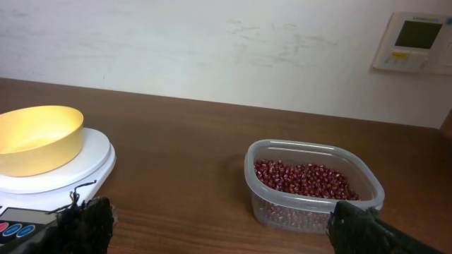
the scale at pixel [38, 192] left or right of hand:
left
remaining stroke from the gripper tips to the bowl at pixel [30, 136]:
226 millimetres
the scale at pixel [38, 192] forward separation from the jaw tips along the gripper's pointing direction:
141 millimetres
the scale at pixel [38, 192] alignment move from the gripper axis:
224 millimetres left / 115 millimetres down
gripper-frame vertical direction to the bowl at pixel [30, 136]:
down
